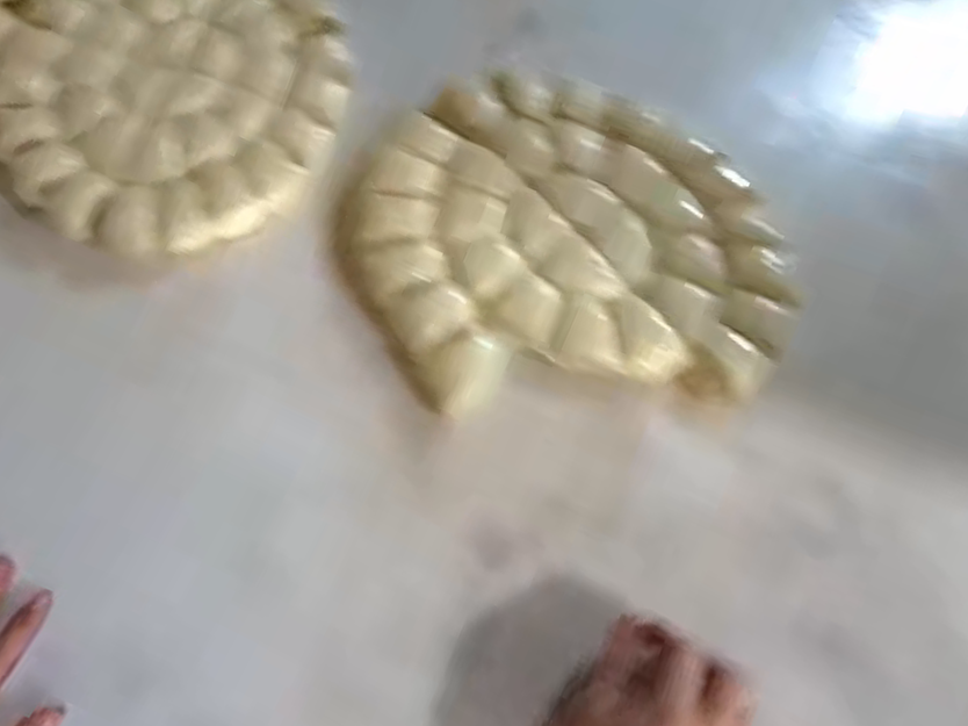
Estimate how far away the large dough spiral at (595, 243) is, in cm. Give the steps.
Opposite edges: (335, 249), (784, 249)
True size ≈ 31.4 cm
Apparent size = 784 − 335 = 449 px
Focal length ≈ 780 px
Depth = focal length × true size ÷ apparent size = 780 × 31.4 ÷ 449 = 54.5 cm
